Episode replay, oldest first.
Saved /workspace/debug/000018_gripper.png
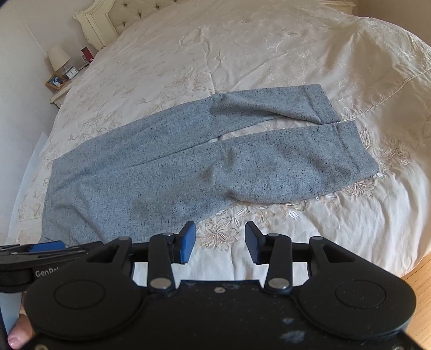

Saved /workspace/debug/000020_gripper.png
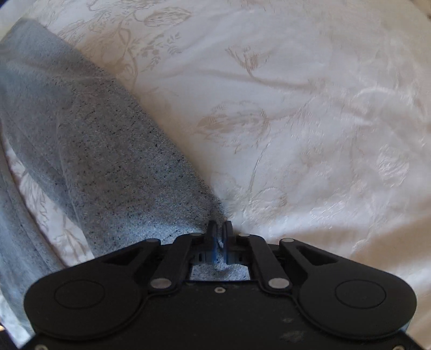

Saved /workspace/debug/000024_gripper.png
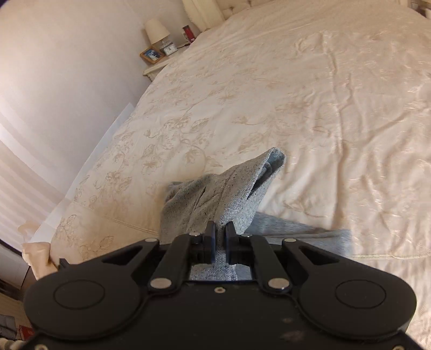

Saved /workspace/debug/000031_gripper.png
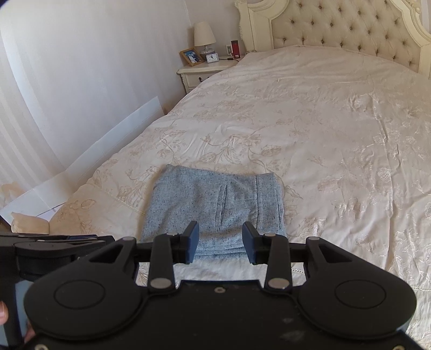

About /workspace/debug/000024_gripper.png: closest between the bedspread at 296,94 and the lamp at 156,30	the bedspread
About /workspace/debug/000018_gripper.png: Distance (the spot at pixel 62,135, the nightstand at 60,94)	1.186 m
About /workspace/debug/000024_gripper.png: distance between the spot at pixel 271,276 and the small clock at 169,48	1.970 m
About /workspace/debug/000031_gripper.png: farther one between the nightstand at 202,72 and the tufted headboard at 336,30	the nightstand
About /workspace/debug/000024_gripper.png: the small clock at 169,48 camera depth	1.528 m
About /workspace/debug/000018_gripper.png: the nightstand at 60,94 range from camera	1.300 m
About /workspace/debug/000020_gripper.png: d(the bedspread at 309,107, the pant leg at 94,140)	0.191 m
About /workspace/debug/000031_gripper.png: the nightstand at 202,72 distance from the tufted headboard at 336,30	1.223 m
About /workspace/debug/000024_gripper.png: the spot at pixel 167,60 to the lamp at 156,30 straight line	0.416 m
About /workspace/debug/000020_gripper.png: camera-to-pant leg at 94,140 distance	0.134 m
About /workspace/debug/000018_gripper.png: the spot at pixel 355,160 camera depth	0.312 m
